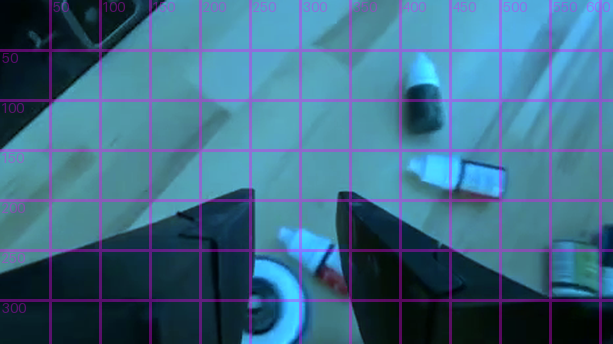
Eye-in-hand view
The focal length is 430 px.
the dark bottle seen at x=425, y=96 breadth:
0.019m
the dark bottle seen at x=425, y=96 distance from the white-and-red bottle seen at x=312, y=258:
0.112m
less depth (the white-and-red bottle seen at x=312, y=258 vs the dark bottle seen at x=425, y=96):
the white-and-red bottle
